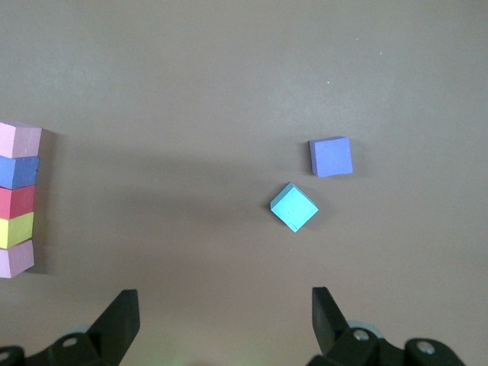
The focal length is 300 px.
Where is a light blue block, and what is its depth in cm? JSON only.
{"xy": [292, 206], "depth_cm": 52.1}
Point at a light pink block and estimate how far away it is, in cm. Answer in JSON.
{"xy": [16, 258], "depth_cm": 58.8}
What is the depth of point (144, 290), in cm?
62.7
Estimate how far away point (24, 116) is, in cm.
58.3
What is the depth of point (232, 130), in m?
0.56
